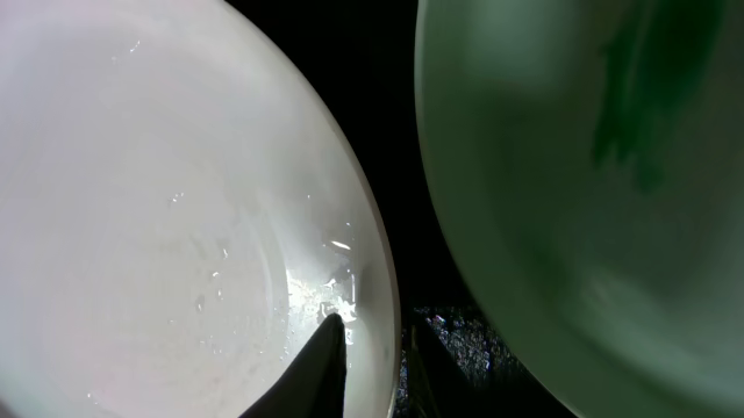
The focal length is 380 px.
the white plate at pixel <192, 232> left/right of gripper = left
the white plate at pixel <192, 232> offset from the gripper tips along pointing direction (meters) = 0.024
